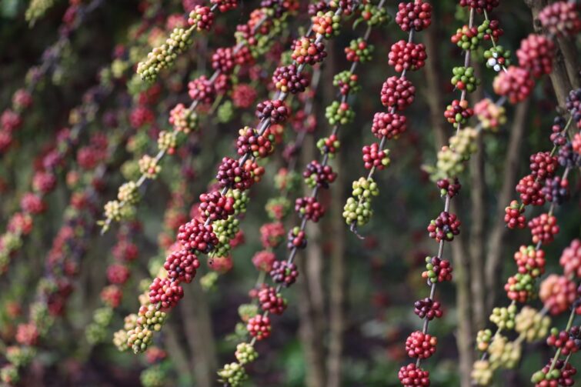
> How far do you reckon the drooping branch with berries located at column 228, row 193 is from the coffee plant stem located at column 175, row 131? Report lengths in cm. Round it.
Approx. 20 centimeters
